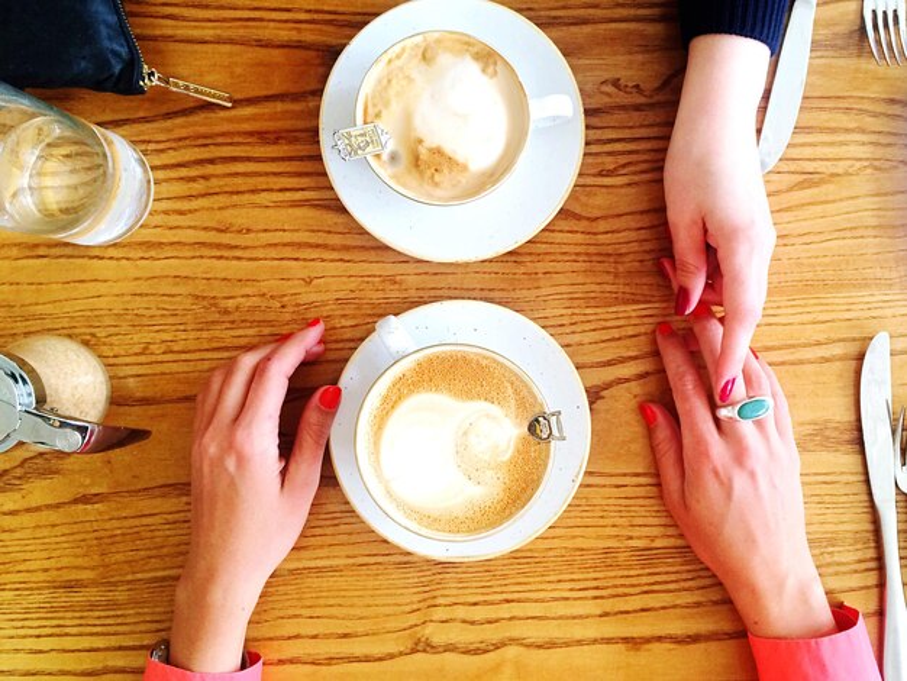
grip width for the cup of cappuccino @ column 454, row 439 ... 11 cm
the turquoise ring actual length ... 3 cm
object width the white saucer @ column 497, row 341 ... 15 cm
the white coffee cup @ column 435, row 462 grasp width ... 11 cm
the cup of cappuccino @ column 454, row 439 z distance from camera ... 61 cm
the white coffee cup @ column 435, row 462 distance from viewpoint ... 61 cm
